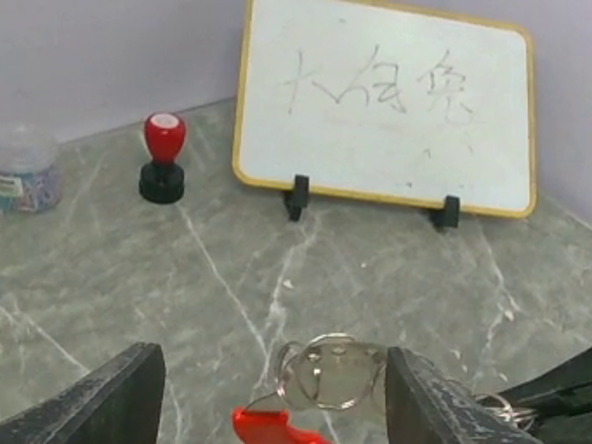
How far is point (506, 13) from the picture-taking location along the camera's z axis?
2.580 feet

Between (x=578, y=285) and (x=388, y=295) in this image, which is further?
(x=578, y=285)

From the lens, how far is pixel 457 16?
71.9 cm

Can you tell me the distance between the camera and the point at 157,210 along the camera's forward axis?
24.03 inches

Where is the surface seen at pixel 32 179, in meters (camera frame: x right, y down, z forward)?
(-0.216, -0.034, 0.561)

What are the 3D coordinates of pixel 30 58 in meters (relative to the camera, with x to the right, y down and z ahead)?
(-0.237, -0.145, 0.621)

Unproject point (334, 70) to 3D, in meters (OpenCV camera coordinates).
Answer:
(0.037, -0.146, 0.674)

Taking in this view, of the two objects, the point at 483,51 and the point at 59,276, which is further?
the point at 483,51

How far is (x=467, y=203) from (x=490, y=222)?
51 millimetres

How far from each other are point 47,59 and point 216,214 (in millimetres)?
208

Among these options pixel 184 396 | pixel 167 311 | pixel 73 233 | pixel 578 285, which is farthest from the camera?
pixel 578 285

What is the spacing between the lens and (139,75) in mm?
712

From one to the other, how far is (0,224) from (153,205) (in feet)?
0.42

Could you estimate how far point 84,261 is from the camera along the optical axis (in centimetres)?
54.5

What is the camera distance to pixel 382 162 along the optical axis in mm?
653

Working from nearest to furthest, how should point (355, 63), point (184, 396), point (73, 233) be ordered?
1. point (184, 396)
2. point (73, 233)
3. point (355, 63)

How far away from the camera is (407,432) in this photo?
11.9 centimetres

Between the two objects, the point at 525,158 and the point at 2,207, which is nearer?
the point at 2,207

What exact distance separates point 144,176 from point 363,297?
22.1 cm

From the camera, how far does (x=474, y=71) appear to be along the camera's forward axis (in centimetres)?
70.2

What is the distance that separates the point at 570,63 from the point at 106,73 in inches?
19.20

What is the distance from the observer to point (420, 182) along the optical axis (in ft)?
2.14

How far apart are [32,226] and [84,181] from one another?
0.253ft
